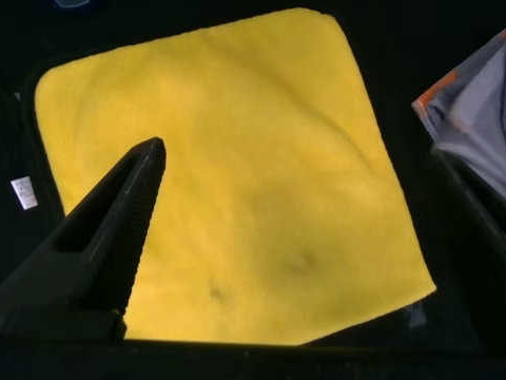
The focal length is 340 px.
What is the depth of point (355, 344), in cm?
27.8
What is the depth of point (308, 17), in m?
0.279
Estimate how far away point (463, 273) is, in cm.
9.5
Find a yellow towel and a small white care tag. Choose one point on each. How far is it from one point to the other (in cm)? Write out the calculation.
Yellow towel: at (236, 181), depth: about 27.7 cm
Small white care tag: at (23, 190), depth: about 26.5 cm
Gap across the image: about 16.7 cm
Depth gap = 27.7 - 26.5 = 1.2 cm
Total distance = sqrt(gap across the image^2 + depth gap^2) = sqrt(16.7^2 + 1.2^2) = 16.7 cm
